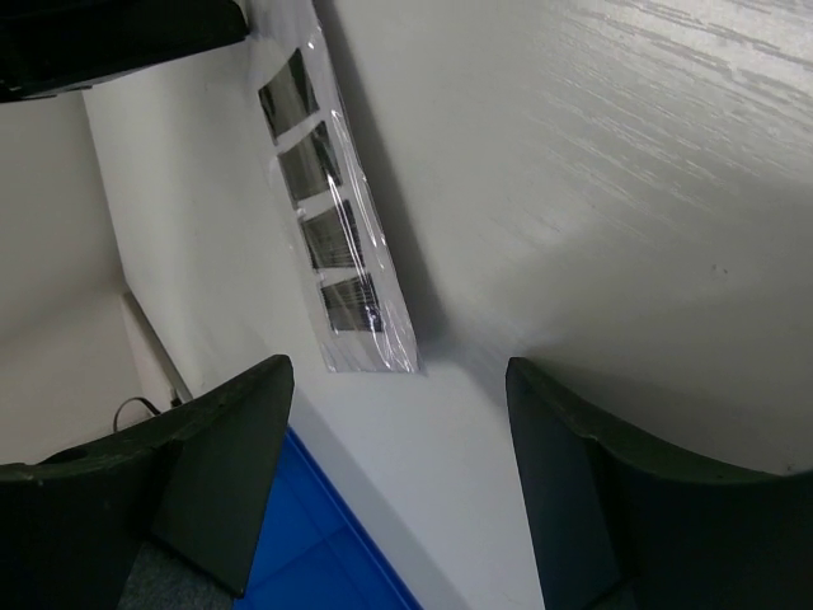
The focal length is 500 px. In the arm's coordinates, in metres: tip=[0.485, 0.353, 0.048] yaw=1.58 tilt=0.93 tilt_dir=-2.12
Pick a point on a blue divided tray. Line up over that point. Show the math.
Blue divided tray: pixel (318, 559)
Going straight down, the gripper lands at: (458, 338)
Offset right in the image ~ -0.079 m
Offset up in the image ~ -0.165 m
Image right, in the arm's axes = (cos(yaw), sin(yaw)) = (cos(1.58), sin(1.58)) = (-0.009, 1.000)
Image up, in the arm's axes = (-sin(yaw), cos(yaw)) = (-1.000, -0.009)
Move = offset right * image right + offset up * image up = -0.079 * (-0.009, 1.000) + (-0.165) * (-1.000, -0.009) = (0.166, -0.078) m
Target = tip + move = (0.485, 0.353) + (0.166, -0.078) = (0.651, 0.275) m
Distance to move = sqrt(0.166**2 + (-0.078)**2) = 0.183 m
Lined up already (within 0.02 m)? 0.183 >= 0.02, so no
